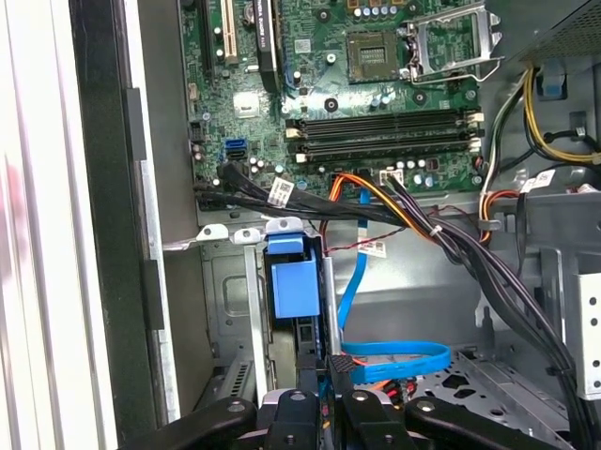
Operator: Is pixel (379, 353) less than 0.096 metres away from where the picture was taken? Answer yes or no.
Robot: No
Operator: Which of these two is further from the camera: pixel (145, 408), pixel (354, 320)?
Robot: Pixel (354, 320)
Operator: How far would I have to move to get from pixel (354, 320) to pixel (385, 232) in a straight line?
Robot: Approximately 0.091 metres
